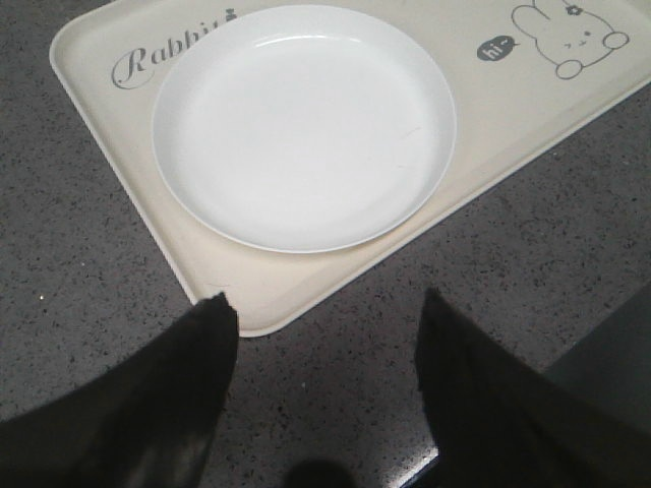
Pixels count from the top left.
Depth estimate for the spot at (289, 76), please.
34 centimetres
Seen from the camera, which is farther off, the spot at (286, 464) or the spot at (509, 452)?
The spot at (286, 464)
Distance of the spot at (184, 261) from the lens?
28 centimetres
